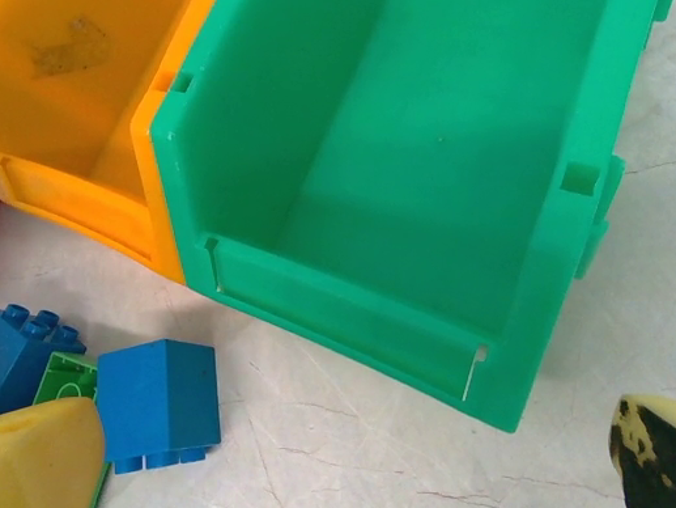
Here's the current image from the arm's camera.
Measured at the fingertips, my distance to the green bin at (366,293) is 6.0 cm.
